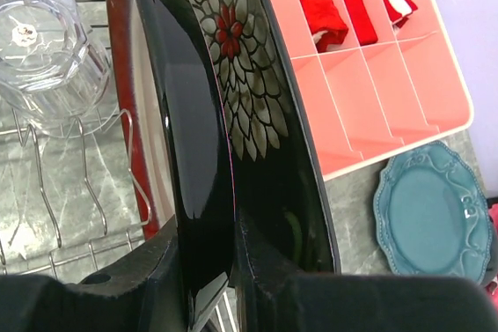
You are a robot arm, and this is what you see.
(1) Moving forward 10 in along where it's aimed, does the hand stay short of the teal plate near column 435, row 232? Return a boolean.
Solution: false
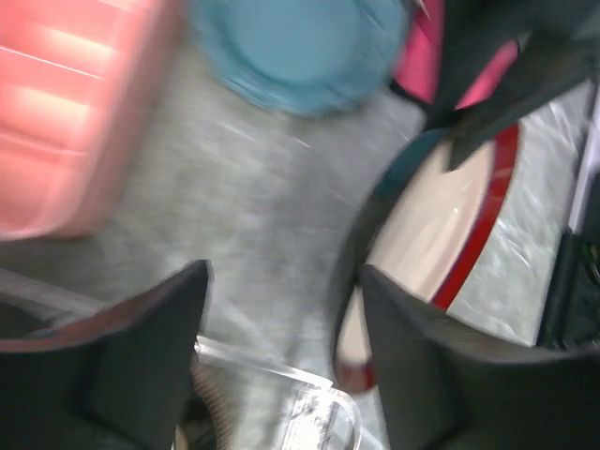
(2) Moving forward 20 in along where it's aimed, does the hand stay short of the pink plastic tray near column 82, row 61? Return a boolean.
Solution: false
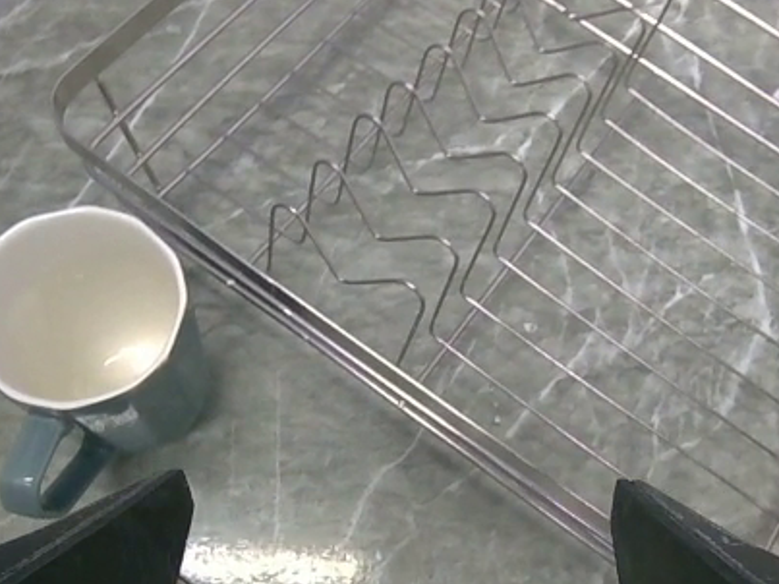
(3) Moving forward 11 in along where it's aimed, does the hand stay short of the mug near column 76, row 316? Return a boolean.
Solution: false
